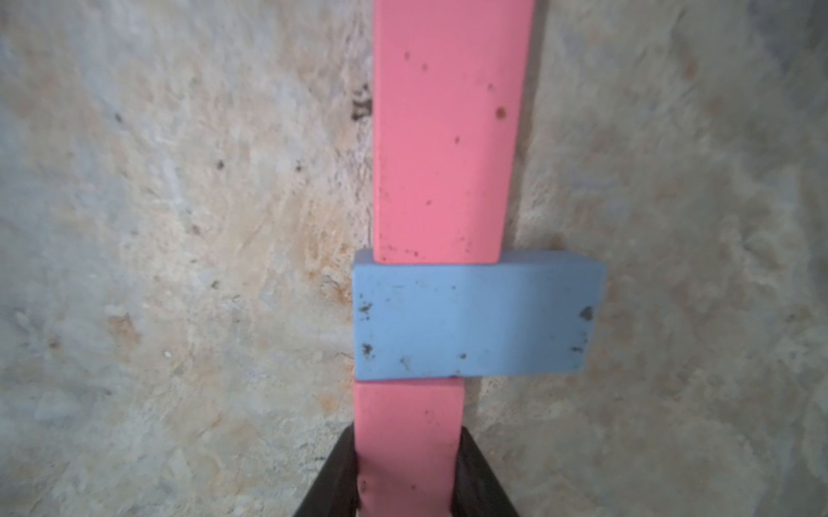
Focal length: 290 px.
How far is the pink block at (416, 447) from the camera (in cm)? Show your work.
Real size ≈ 2.8 cm
Edge pixels: (355, 449), (459, 447)
Size in pixels = √((459 - 355)² + (449 - 447)²) = 104 px
Distance = focal length × real size / size in pixels = 290 × 2.8 / 104 = 7.8 cm
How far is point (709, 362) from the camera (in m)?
0.101
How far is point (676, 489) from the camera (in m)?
0.119
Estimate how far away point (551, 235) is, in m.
0.082
